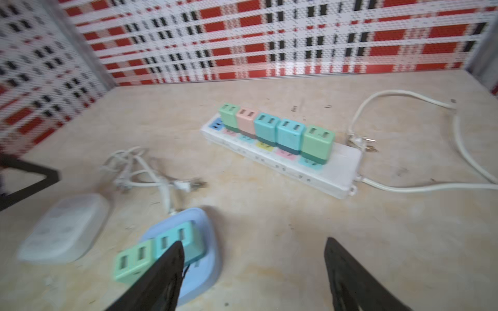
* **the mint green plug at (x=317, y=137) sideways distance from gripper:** Right: 3.6 inches.
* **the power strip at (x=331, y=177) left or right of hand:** Right.
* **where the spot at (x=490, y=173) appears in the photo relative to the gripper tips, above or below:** Above.
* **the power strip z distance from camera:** 9.9 inches.
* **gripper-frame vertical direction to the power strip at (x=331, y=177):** Down.
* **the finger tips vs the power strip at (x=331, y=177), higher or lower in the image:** Lower.
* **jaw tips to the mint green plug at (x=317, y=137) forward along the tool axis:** 6.4 inches.
